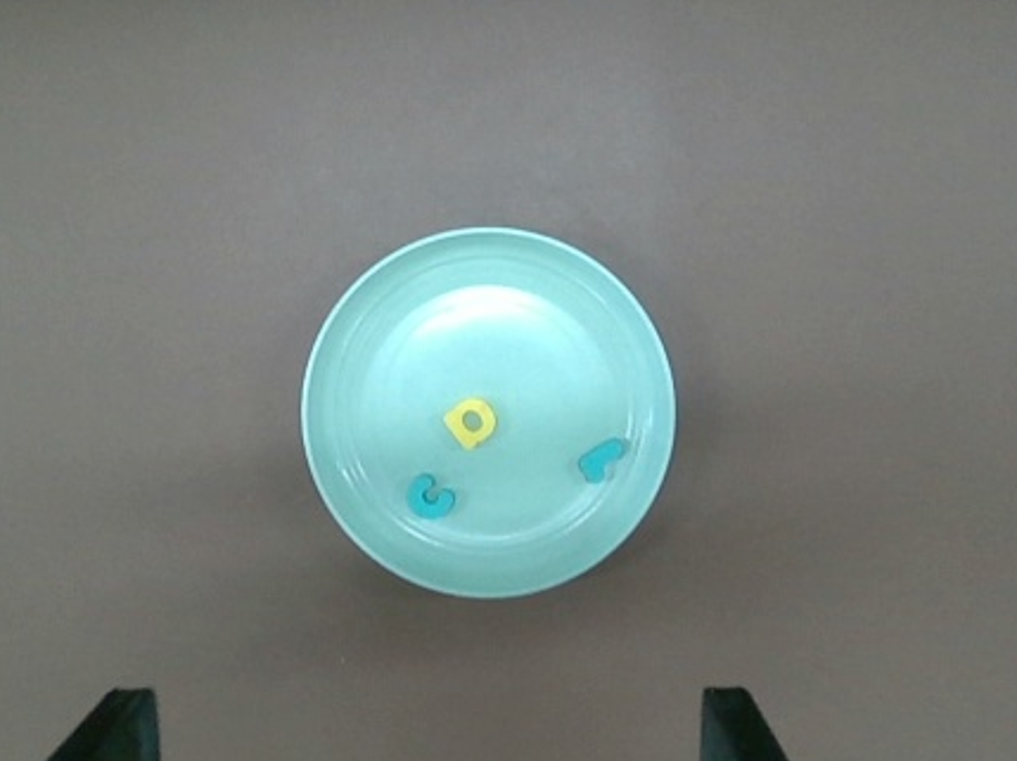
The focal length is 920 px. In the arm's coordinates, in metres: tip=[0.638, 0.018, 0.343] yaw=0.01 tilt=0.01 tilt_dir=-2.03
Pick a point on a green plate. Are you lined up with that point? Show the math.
Green plate: pixel (491, 380)
Where the gripper would land: (475, 415)
Error right in the picture ≈ 0.009 m
Error up in the picture ≈ 0.019 m
Picture right, in the arm's axes = (cos(yaw), sin(yaw)) = (cos(0.01), sin(0.01)) = (1.000, 0.010)
Picture up, in the arm's axes = (-sin(yaw), cos(yaw)) = (-0.010, 1.000)
Move = error right * picture right + error up * picture up = 0.009 * (1.000, 0.010) + 0.019 * (-0.010, 1.000) = (0.009, 0.019) m
New position = tip + move = (0.638, 0.018) + (0.009, 0.019) = (0.647, 0.037) m
Distance to move = sqrt(0.009^2 + 0.019^2) = 0.021 m
Lined up (within 0.02 m)? 0.021 >= 0.02, so no
